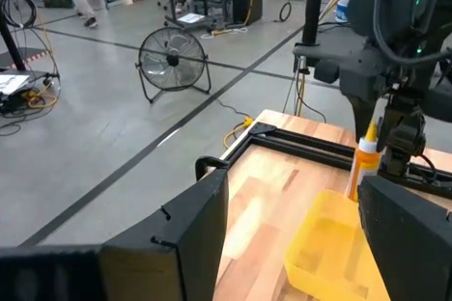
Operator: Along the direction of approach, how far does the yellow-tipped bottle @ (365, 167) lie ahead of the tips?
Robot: about 0.285 meters
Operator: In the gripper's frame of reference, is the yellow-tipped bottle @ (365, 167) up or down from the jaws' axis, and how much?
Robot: down 0.136 meters
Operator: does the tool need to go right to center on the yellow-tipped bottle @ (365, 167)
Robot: yes
